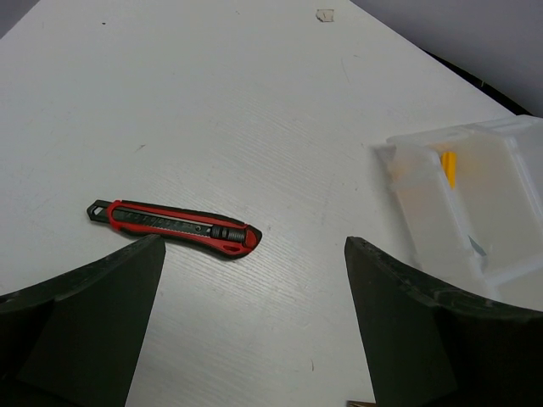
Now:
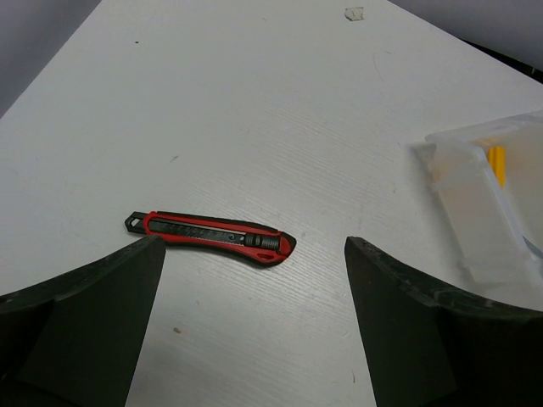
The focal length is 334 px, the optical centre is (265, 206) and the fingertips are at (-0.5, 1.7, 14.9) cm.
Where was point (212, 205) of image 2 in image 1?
[179, 196]
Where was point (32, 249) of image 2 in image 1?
out of view
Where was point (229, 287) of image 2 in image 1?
[194, 278]
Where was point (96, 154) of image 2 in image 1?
[56, 138]
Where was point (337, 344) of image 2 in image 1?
[298, 334]
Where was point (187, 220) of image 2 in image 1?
[153, 211]
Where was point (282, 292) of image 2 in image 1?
[246, 284]
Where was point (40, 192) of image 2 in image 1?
out of view
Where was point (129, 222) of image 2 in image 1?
[91, 210]
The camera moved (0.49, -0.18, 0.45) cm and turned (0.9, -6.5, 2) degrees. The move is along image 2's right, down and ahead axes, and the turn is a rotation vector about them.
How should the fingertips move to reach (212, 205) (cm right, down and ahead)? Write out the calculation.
Same point in image 1: (179, 196)
Lens distortion: small
With the camera's turn undone = (179, 196) rotated by (-0.9, 6.5, -2) degrees = (218, 204)
Shift in x = 218 - 212 = 6 px, too small to triangulate
Estimated depth ~ 33.7 cm
Right of the camera = (x - centre x) * depth / focal length = (212 - 265) * 33.7 / 334 = -5.3 cm
Down from the camera = (y - centre y) * depth / focal length = (205 - 206) * 33.7 / 334 = -0.1 cm
Offset = (right, down, depth) - fingertips = (-5.3, -0.1, 33.7) - (-0.5, 1.7, 14.9) = (-4.8, -1.8, 18.8) cm
Between the fingers? no
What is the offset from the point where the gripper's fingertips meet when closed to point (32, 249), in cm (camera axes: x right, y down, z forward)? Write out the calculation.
Same point in image 1: out of view, so can't triangulate
Estimated depth ~ 29.8 cm
Right of the camera ~ -21.0 cm
Down from the camera ~ 3.9 cm
Offset = (right, down, depth) - fingertips = (-21.0, 3.9, 29.8) - (-0.5, 1.7, 14.9) = (-20.5, 2.2, 14.9) cm
Between the fingers? no
